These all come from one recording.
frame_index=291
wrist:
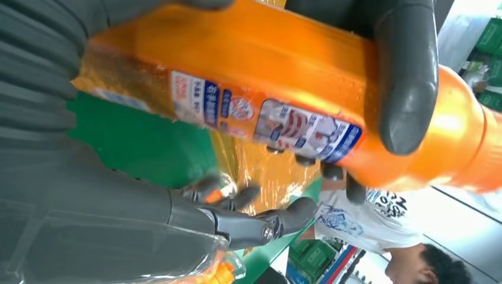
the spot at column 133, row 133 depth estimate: 26.3 cm.
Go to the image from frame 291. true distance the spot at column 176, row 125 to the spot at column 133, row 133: 5.2 cm.
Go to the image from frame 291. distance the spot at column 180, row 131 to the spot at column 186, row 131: 0.9 cm.
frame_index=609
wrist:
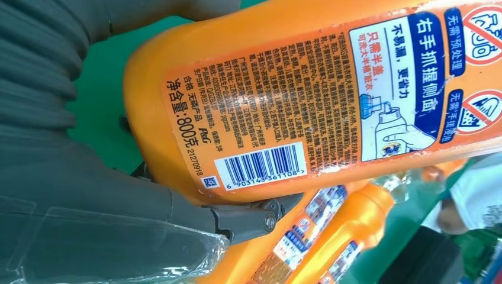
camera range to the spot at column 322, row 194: 27.4 cm.
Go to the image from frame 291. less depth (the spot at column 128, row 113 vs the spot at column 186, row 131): The spot at column 128, row 113.
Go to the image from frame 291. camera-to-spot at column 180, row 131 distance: 30.8 cm.
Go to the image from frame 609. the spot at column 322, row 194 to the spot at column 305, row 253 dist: 6.4 cm.
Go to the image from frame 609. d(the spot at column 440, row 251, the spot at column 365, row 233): 46.2 cm.
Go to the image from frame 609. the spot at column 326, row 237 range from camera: 31.9 cm.
